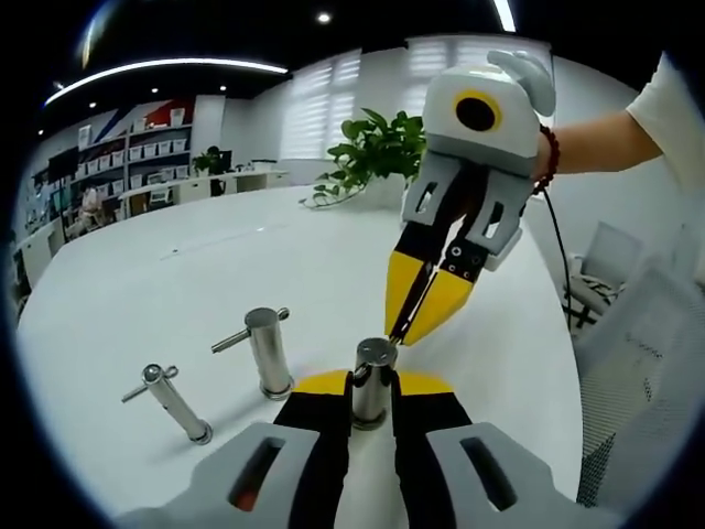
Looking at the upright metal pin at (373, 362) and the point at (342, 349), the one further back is the point at (342, 349).
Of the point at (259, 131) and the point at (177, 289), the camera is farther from the point at (259, 131).
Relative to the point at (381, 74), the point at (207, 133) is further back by 1.31 metres.
